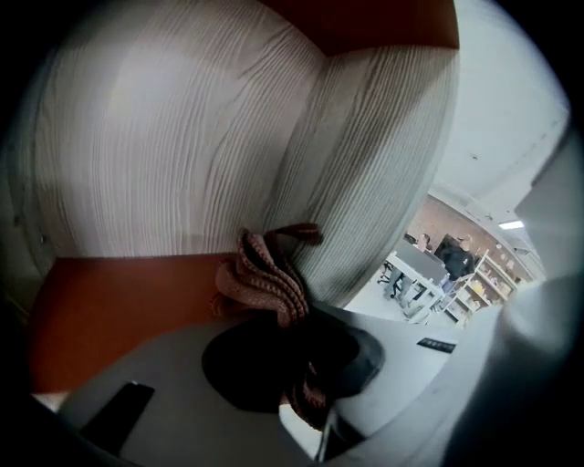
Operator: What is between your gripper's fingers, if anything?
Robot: A folded brownish-red bundle of cord or fabric
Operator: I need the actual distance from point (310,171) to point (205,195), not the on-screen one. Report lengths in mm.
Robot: 102 millimeters.
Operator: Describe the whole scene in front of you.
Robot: Your wrist camera looks into a compartment with wood-grain panels and a reddish-brown surface, while a bundled, textured item is at your gripper. To the right, beyond the panel, is a bright room with a white ceiling, a desk, shelves and what look like people in the background.
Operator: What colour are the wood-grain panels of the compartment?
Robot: Light greyish-beige
